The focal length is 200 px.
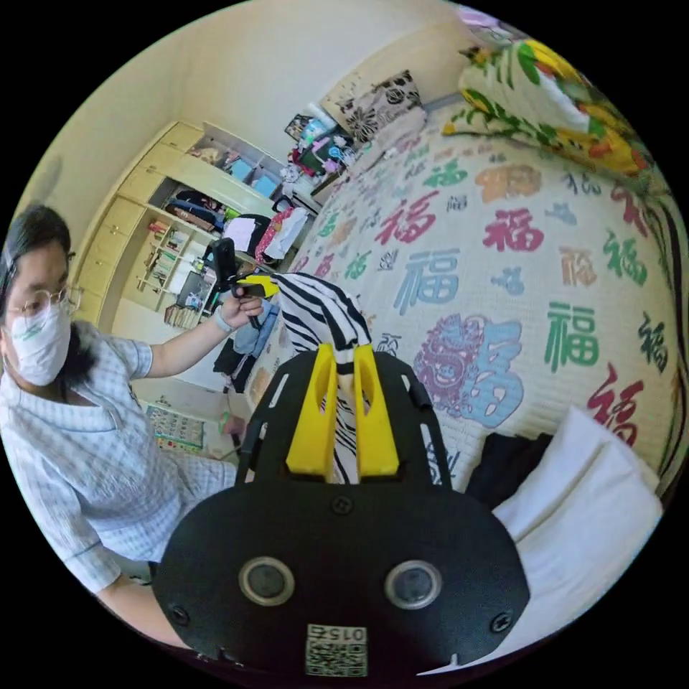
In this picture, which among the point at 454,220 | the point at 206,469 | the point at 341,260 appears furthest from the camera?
the point at 341,260

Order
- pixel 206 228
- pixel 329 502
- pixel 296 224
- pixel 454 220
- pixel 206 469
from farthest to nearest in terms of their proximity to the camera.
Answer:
pixel 206 228, pixel 296 224, pixel 206 469, pixel 454 220, pixel 329 502

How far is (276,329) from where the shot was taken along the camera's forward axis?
86.5cm

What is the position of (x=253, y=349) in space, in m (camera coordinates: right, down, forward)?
(-0.436, 0.000, 0.892)

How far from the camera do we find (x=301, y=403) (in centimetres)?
8.0

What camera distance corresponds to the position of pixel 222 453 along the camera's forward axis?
1.609m

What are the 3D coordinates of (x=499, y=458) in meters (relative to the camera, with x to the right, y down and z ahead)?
(0.177, 0.125, 0.171)

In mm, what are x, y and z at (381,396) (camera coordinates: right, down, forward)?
(15, 20, 83)

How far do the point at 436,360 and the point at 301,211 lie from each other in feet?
5.441

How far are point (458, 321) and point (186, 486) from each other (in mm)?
759

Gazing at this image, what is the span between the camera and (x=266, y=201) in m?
2.040

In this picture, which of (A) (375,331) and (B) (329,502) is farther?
(A) (375,331)

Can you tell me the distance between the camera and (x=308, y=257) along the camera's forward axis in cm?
90.6

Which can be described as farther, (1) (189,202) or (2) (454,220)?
(1) (189,202)

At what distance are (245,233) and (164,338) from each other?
1.814 meters

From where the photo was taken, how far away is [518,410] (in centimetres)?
19.3

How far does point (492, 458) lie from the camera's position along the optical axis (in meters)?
0.177

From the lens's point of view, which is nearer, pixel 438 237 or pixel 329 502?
pixel 329 502

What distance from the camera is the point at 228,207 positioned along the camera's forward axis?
183.7 cm

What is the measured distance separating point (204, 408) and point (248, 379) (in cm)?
200.7

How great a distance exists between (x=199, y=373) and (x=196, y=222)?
6.984 ft

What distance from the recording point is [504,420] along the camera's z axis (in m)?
0.203

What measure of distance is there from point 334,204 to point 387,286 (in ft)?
2.889
